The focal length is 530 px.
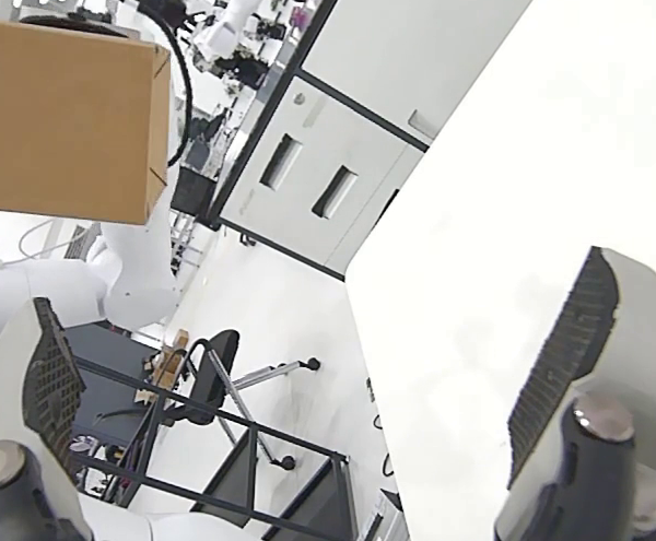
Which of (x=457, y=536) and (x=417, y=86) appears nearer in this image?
(x=457, y=536)

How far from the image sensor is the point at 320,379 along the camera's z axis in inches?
97.59

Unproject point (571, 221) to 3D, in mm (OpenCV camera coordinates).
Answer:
(216, -44, 473)

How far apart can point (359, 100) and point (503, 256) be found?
57.8 centimetres

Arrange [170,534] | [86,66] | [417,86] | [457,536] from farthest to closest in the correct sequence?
[417,86] → [170,534] → [457,536] → [86,66]

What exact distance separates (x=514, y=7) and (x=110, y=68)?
2.984ft

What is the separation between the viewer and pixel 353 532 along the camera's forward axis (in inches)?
67.01

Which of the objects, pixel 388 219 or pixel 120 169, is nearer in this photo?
pixel 120 169

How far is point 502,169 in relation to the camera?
0.605 meters

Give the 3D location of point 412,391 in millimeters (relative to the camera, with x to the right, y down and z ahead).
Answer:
(86, 133, 573)

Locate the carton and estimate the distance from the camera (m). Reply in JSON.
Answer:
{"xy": [60, 121], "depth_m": 0.218}

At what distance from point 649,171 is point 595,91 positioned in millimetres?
143

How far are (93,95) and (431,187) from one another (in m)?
0.578

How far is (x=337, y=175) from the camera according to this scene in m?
1.107

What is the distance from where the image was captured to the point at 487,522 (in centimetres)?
40.8

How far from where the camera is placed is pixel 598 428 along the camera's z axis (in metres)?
0.074

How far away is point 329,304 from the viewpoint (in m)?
2.774

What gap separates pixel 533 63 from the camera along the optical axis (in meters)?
0.637
